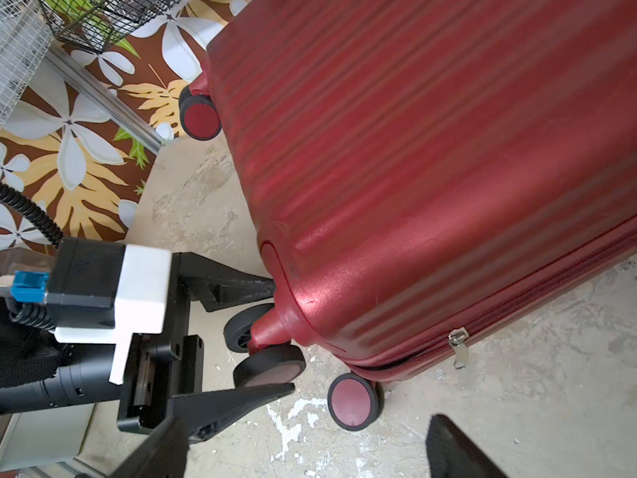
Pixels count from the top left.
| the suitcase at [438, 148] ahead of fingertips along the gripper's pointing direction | 116 millimeters |
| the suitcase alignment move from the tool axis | right: 73 millimeters, then up: 61 millimeters |
